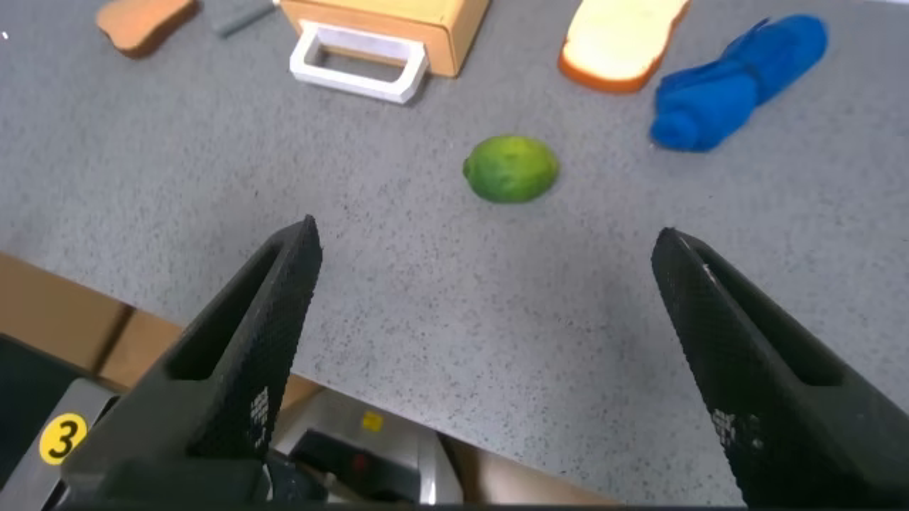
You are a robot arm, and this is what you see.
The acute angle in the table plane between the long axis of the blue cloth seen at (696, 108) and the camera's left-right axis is 32 degrees.
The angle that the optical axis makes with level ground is 70 degrees.
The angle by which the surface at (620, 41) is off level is 0 degrees.
